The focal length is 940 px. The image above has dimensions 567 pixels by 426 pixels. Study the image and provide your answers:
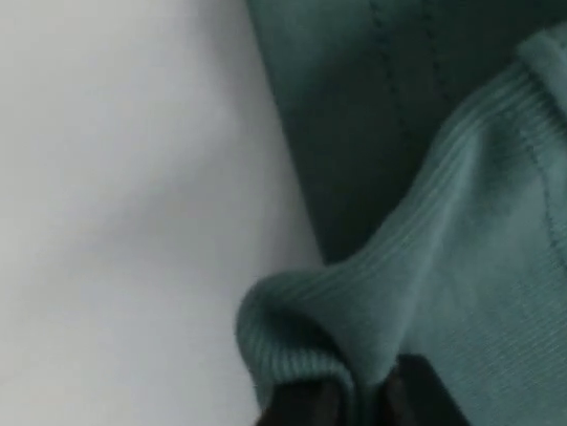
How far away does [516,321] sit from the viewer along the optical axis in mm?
128

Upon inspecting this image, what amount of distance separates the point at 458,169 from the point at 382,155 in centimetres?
1.1

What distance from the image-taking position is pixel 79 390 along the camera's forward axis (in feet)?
0.462

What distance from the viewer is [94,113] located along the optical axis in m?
0.123

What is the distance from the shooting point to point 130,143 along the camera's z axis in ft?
0.410

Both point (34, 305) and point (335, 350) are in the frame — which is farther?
point (34, 305)

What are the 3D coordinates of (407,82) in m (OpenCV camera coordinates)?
(0.016, -0.017, 0.119)

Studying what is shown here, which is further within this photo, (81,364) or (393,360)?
(81,364)

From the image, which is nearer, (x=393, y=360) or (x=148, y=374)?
(x=393, y=360)

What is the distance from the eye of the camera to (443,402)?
10.1 centimetres

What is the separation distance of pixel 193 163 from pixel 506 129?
4.1 centimetres

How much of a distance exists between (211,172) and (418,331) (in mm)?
35

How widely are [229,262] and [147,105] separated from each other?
0.025m

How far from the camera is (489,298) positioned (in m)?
0.125

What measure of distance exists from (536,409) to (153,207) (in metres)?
0.061

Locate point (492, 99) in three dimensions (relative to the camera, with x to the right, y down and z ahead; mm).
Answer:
(26, -14, 115)

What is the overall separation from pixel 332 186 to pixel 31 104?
0.040m

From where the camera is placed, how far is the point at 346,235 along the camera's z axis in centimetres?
12.8

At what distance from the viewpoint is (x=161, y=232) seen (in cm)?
13.1

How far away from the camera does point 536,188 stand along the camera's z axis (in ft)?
0.389

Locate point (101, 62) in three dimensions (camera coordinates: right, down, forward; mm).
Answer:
(-23, -19, 120)
